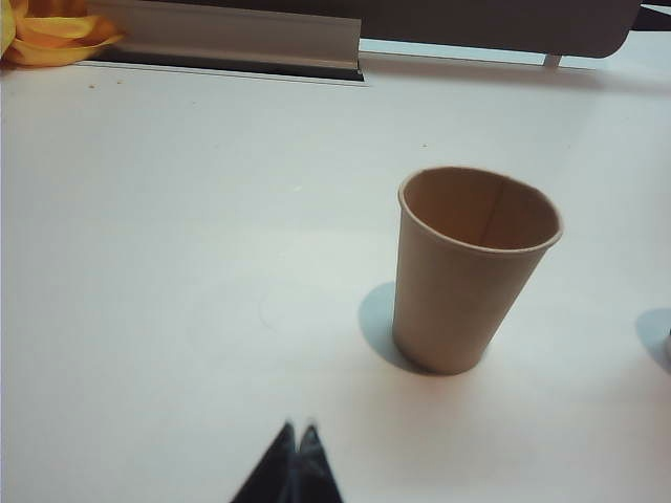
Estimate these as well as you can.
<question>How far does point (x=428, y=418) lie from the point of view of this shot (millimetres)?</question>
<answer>Roughly 240 mm</answer>
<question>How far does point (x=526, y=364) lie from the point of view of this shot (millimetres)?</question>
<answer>Roughly 274 mm</answer>
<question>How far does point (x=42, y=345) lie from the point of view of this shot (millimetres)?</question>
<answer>Roughly 254 mm</answer>
